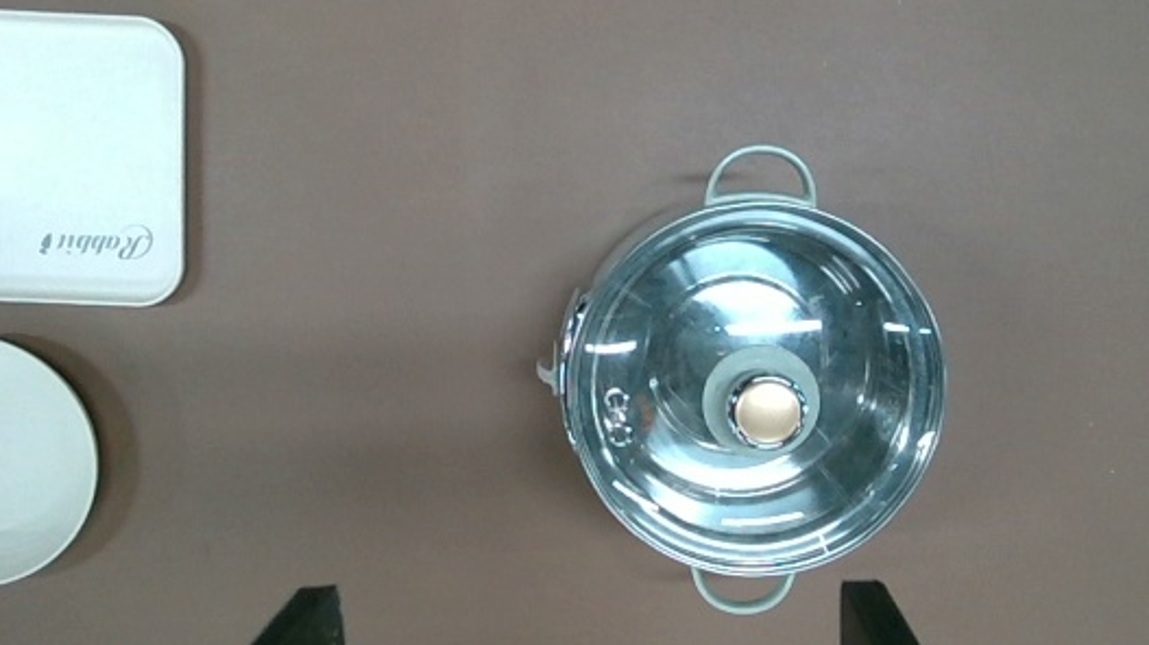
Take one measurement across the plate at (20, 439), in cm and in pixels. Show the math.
Real size ≈ 17.9 cm
Opposite edges: (21, 349), (21, 576)
Apparent size = 576 - 349 = 227 px
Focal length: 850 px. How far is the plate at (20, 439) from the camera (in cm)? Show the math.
Depth = focal length × real size / apparent size = 850 × 17.9 / 227 = 67.0 cm
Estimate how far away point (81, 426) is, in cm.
65.7
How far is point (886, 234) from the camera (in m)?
0.661
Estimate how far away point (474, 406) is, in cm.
66.8
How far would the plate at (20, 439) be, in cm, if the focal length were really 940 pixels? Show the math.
Depth = focal length × real size / apparent size = 940 × 17.9 / 227 = 74.1 cm
